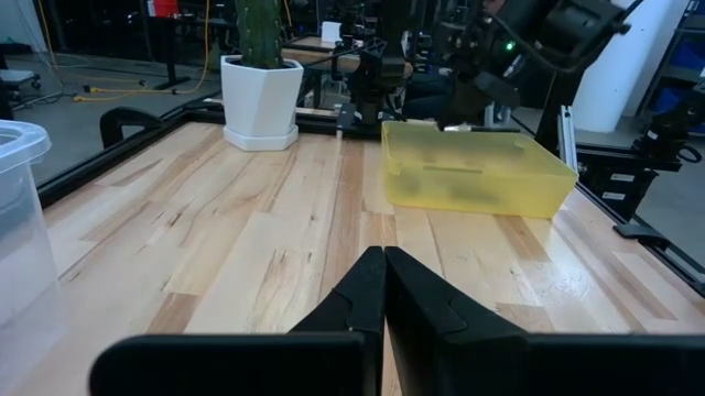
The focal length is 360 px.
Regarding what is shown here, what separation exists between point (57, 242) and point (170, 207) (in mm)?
112

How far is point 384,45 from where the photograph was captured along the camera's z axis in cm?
63.4

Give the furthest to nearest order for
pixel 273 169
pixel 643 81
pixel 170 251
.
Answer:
pixel 643 81
pixel 273 169
pixel 170 251

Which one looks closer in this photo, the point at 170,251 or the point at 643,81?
the point at 170,251

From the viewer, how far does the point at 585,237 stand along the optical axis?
46.2 cm

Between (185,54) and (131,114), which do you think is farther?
(185,54)

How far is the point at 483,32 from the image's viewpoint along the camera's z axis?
43.5 cm

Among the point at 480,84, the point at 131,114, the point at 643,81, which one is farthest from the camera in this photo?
the point at 643,81

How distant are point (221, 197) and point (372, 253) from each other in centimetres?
40.7

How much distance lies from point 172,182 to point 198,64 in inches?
187.19

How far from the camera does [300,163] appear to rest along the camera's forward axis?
583 millimetres

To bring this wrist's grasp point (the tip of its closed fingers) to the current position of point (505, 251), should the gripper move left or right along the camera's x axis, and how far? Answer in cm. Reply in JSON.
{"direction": "right", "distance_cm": 16.6}

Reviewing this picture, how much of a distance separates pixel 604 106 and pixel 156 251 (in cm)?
425.7

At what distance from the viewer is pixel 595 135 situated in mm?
3502

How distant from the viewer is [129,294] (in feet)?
0.996

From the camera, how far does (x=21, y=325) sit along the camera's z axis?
23.0cm

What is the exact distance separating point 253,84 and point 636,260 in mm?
570

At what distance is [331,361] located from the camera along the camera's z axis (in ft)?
0.115

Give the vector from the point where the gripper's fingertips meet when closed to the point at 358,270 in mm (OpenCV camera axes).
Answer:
(-9, -3, -23)

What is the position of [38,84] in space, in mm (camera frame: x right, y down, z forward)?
(-3285, -1220, 3662)

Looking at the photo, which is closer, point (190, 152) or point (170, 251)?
point (170, 251)

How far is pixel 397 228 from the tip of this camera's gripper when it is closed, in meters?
0.332

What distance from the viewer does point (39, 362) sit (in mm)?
243

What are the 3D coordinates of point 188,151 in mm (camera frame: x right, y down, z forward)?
(-274, -83, 587)

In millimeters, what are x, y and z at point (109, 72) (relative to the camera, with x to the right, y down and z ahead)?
(-3027, -1602, 4358)

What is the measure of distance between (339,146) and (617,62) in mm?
3865

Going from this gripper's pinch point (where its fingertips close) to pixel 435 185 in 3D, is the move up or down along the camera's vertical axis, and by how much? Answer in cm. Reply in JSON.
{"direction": "up", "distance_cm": 4.1}
